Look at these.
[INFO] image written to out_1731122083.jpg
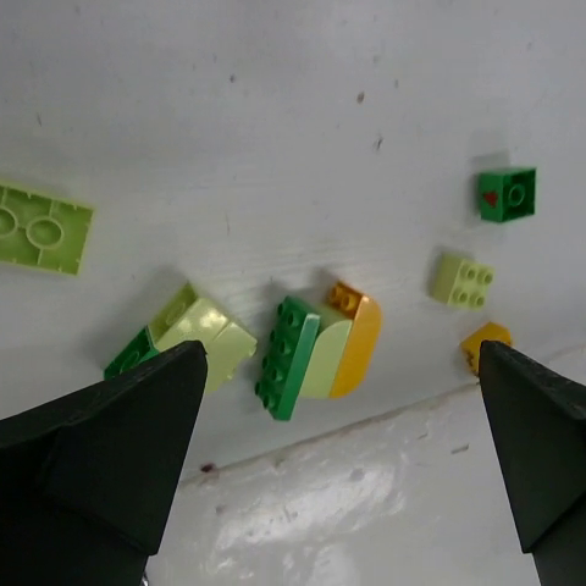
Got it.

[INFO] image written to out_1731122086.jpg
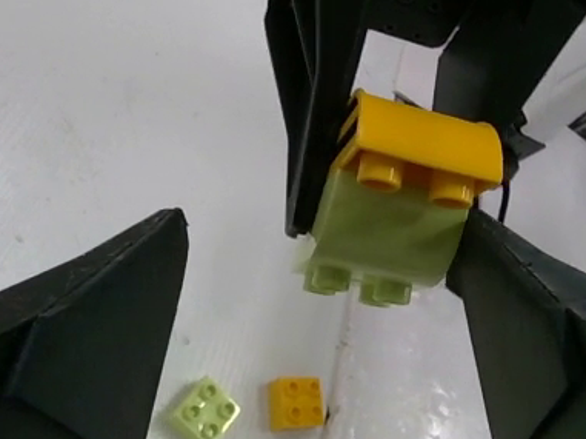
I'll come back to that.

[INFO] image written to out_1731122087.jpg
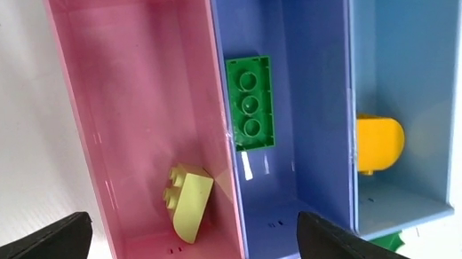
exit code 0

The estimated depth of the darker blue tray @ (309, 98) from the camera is 23.2 centimeters.
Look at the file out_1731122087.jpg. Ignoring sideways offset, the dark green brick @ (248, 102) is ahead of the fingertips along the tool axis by 11.5 centimeters.
